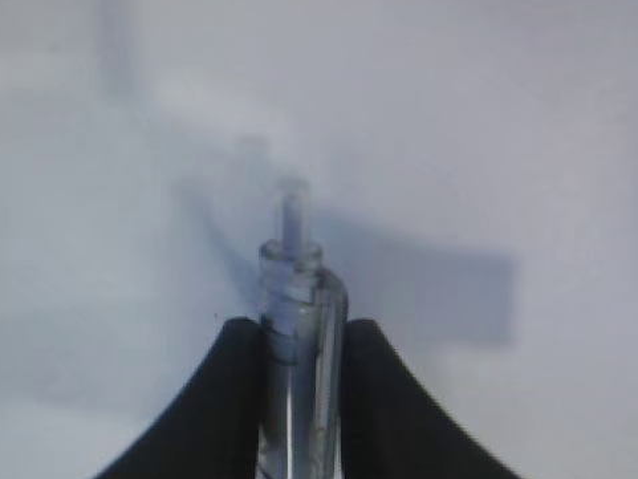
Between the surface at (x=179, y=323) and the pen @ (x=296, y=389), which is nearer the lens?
Of the pen @ (x=296, y=389) and the surface at (x=179, y=323), the shallower in depth is the pen @ (x=296, y=389).
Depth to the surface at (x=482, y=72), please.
The estimated depth of the surface at (x=482, y=72) from the camera is 0.117 metres.
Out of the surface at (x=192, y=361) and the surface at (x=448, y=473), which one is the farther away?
Comparing the surface at (x=192, y=361) with the surface at (x=448, y=473), the object at greater depth is the surface at (x=192, y=361).
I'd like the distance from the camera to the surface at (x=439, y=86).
Seen from the camera, the surface at (x=439, y=86) lies at a depth of 0.118 metres.
